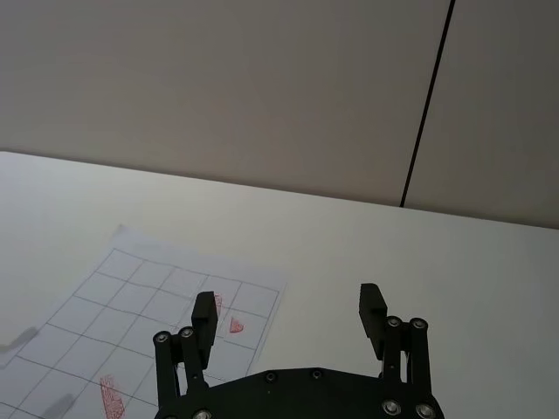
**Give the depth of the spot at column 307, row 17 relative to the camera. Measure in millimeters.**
343 millimeters

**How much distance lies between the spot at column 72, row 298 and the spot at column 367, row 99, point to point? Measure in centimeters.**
37.5 centimeters

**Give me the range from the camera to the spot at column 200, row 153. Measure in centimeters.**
48.1 centimeters

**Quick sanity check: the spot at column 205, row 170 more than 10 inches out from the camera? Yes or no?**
yes

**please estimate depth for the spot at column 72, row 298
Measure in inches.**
13.8 inches

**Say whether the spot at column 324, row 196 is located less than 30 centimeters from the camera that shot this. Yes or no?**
no

